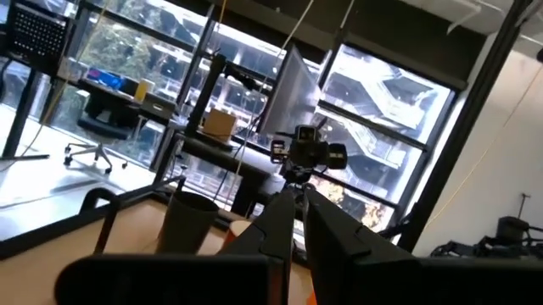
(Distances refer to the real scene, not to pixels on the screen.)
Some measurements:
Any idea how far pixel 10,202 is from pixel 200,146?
Roughly 168 cm in a straight line.
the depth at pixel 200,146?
Roughly 116 cm.
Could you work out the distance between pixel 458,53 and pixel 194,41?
Close to 317 cm.
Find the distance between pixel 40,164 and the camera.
253 cm, roughly.
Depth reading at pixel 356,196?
It's 343 cm away.
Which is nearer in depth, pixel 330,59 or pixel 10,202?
Looks like pixel 10,202.
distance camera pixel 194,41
Maybe 341 cm.
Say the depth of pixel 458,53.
Roughly 318 cm from the viewpoint.
